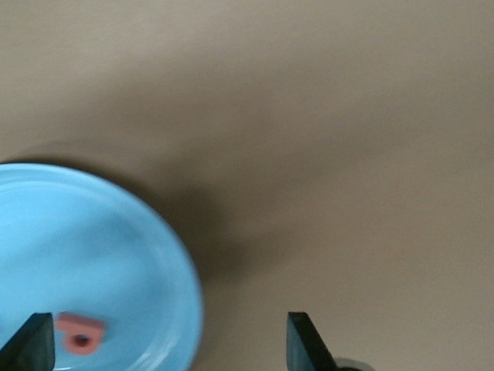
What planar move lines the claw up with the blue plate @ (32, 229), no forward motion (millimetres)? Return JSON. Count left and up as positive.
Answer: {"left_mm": 90, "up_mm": 20}
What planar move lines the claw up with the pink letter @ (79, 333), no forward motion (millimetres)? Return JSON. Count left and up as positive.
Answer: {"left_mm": 67, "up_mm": -52}
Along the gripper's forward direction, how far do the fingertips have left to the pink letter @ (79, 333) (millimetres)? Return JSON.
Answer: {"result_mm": 89}
